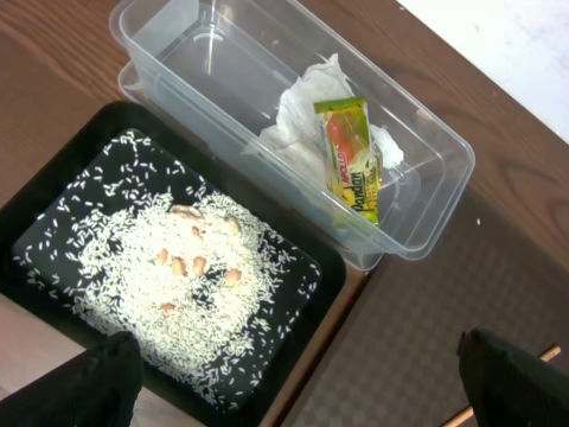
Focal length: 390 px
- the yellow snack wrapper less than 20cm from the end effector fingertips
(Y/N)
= N
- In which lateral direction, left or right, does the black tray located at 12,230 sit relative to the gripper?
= left
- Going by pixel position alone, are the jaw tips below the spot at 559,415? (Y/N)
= N
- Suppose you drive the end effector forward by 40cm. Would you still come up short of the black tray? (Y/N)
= N
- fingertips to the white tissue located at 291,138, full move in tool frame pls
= 0.8cm left, then 3.4cm down, then 32.7cm forward
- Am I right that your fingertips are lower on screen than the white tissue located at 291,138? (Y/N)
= Y
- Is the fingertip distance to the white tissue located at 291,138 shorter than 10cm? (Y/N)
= N
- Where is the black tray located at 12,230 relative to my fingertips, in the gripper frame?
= 24.6cm left, then 8.5cm down, then 21.7cm forward
